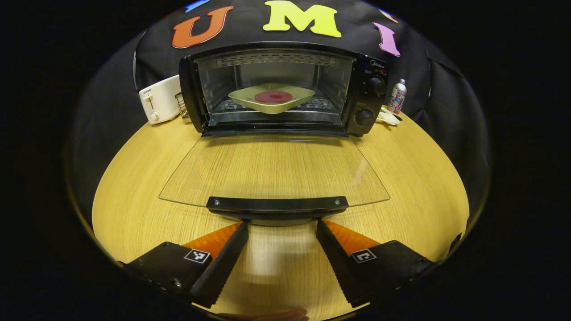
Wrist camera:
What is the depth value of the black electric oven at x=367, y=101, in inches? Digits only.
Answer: 7
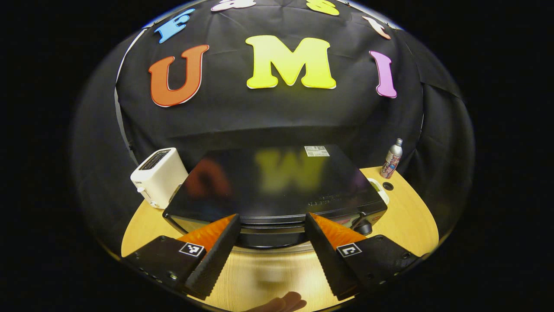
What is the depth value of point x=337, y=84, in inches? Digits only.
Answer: 16
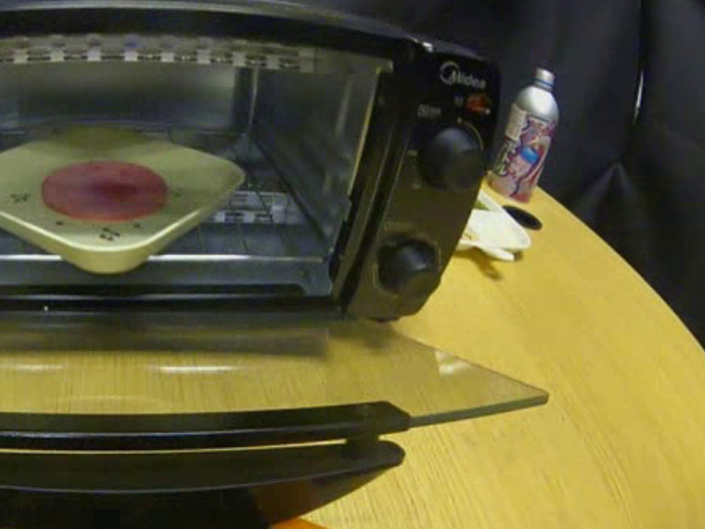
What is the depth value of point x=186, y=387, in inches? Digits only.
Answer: 9
